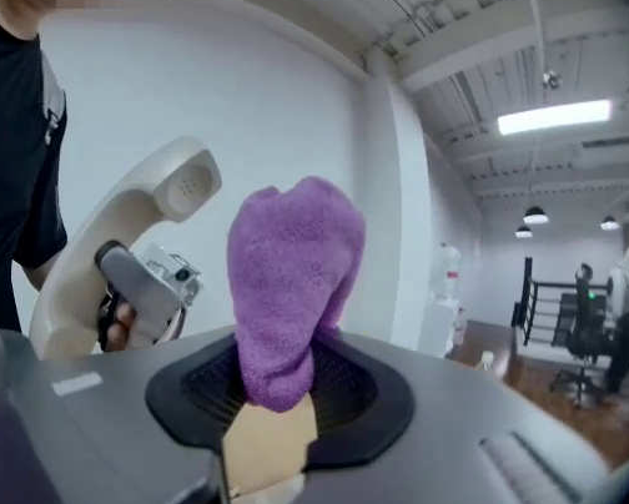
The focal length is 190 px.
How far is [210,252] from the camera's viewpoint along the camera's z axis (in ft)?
2.255

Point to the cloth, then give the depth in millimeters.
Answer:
[296, 283], 84 millimeters

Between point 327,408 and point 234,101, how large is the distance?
1087 millimetres

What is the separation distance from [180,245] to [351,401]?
0.758 metres

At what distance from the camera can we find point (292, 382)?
0.289 feet

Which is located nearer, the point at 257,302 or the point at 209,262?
the point at 257,302

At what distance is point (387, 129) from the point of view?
1.173m

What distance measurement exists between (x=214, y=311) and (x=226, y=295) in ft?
0.286

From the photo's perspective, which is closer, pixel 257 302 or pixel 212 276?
pixel 257 302

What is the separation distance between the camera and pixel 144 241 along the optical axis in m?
0.522

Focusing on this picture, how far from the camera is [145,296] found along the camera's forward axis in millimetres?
103

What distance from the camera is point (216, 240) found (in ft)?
2.300

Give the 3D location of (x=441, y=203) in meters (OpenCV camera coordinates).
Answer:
(1.800, -0.637, 2.413)

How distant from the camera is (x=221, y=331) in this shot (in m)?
0.089

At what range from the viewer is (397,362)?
0.230 feet

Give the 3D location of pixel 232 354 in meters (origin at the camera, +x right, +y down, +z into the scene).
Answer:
(-0.038, 0.051, 0.080)

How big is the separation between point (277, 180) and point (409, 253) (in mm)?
948

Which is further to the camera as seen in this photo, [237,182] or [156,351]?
[237,182]

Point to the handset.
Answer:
(140,232)
